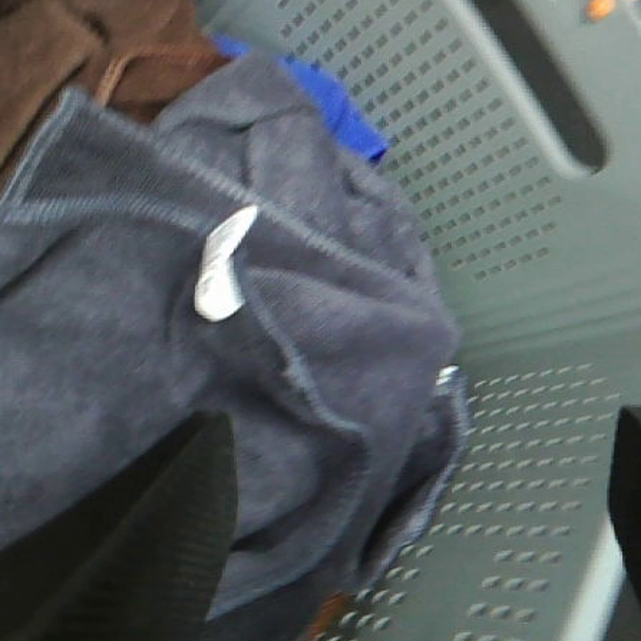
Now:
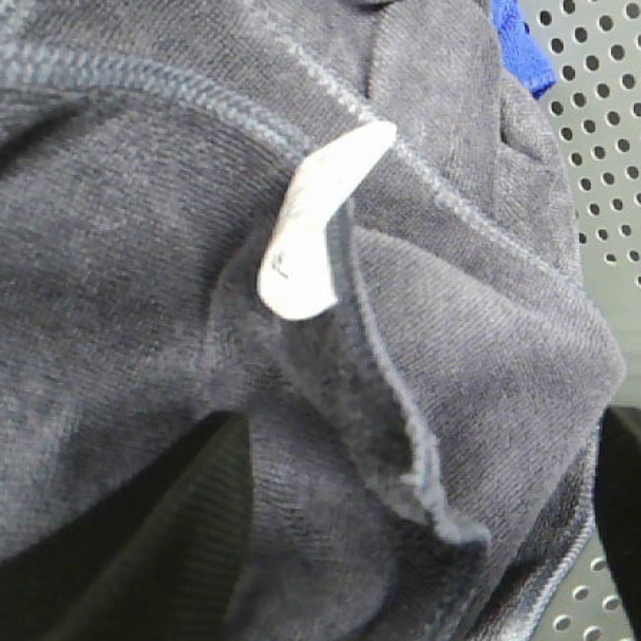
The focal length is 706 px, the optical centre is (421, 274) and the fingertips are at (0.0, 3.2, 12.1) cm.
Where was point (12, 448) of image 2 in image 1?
[64, 433]
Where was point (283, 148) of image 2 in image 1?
[198, 228]
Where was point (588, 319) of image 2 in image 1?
[426, 304]
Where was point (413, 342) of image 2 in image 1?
[306, 333]
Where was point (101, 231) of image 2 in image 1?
[97, 295]
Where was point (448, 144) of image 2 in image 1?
[310, 205]
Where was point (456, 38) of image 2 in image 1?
[300, 138]
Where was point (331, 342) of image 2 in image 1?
[242, 326]
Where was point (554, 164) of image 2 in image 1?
[394, 205]
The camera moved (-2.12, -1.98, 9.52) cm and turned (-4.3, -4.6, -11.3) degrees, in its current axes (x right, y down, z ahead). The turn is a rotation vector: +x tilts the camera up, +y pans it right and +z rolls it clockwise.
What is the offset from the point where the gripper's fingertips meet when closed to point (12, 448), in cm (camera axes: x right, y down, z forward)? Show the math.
In image 1: (64, 433)
Lens distortion: small
With the camera's turn undone = (64, 433) rotated by (4.3, 4.6, 11.3) degrees = (118, 310)
Disparity in y = 310 - 448 = -138 px
Pixels from centre = 310 - 274 = 36 px
Depth = (focal length * move down - pixels from centre * move ahead) / disparity = (706 * (-1.98) - 36 * 9.52) / (-138) = (-1397.88 - 342.72) / (-138) = -1740.6 / (-138) = 12.6 cm
Right of the camera = (x - centre x) * depth / focal length = (12 - 421) * 12.6 / 706 = -7.3 cm
Down from the camera = (y - centre y) * depth / focal length = (448 - 274) * 12.6 / 706 = 3.1 cm
From the fingertips = (right, down, depth) - fingertips = (-7.3, 3.1, 12.6) - (0.0, 3.2, 12.1) = (-7.3, -0.1, 0.5) cm
Between the fingers? no
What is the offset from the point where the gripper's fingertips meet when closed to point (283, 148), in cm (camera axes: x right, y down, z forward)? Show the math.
In image 1: (198, 228)
Lens distortion: small, but the parallax is too slight for a reliable depth
Estimated depth ~ 13.8 cm
Right of the camera = (x - centre x) * depth / focal length = (283 - 421) * 13.8 / 706 = -2.7 cm
Down from the camera = (y - centre y) * depth / focal length = (148 - 274) * 13.8 / 706 = -2.5 cm
From the fingertips = (right, down, depth) - fingertips = (-2.7, -2.5, 13.8) - (0.0, 3.2, 12.1) = (-2.7, -5.7, 1.7) cm
Between the fingers? no
